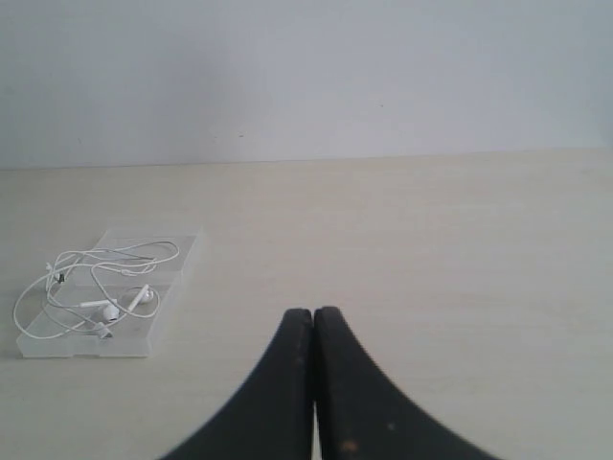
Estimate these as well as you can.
In camera coordinates, the surface at <290, 220> has a depth of 55.7cm.
In camera coordinates, the surface at <598, 392> has a depth of 33.3cm.
In camera coordinates, the surface at <552, 123> has a depth of 67.0cm.
In camera coordinates, the surface at <20, 222> has a depth of 58.4cm.
In camera coordinates, the surface at <35, 81> has a depth of 65.8cm.
In camera coordinates, the surface at <222, 16> has a depth of 60.5cm.
